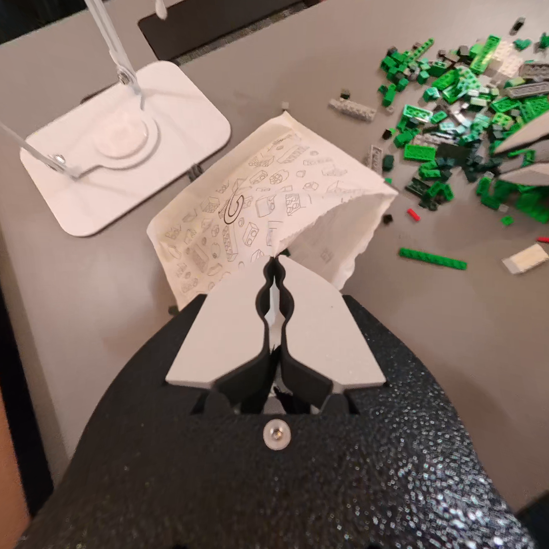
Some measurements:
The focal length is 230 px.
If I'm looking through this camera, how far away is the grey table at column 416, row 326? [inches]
8.7 inches
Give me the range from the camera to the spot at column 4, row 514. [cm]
17.0 centimetres
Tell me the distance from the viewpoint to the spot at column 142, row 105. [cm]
29.2 centimetres
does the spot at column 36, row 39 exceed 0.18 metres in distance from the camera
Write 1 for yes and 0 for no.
1
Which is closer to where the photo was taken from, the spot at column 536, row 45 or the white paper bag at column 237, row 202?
the white paper bag at column 237, row 202
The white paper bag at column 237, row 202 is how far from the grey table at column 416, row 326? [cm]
20.0 centimetres
